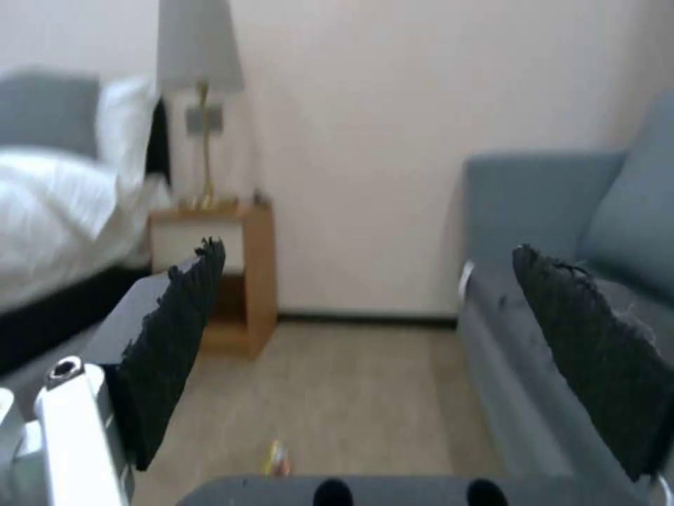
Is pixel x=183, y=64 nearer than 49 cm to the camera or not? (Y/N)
N.
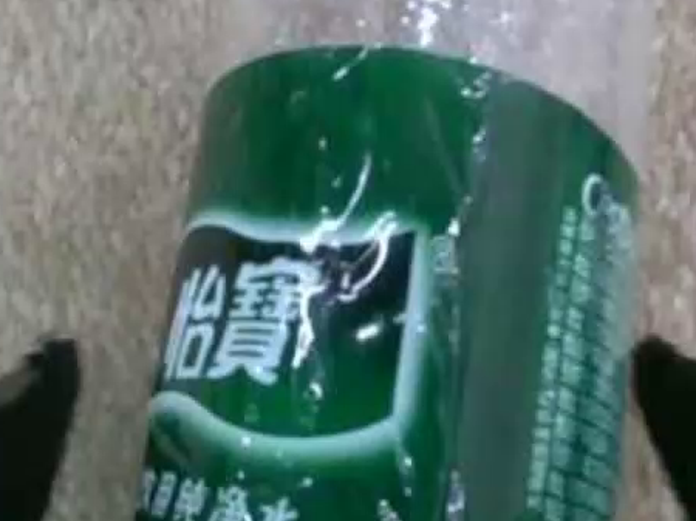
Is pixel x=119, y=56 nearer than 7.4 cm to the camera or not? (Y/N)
N.
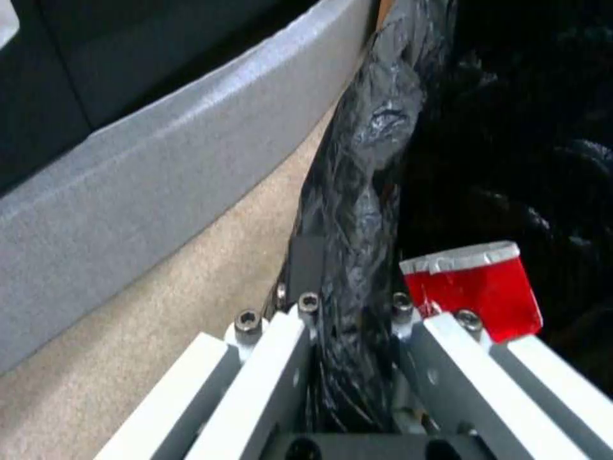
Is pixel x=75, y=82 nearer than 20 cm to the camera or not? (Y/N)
N.
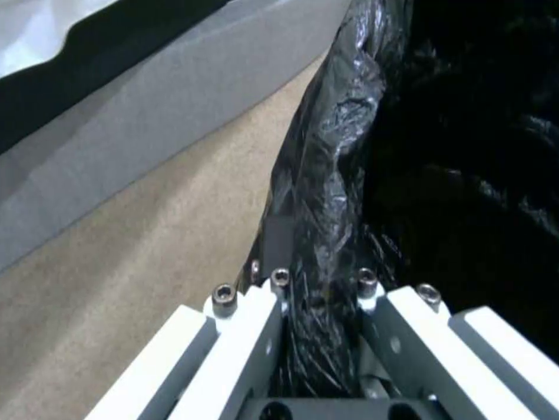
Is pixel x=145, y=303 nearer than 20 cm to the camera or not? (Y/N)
N.
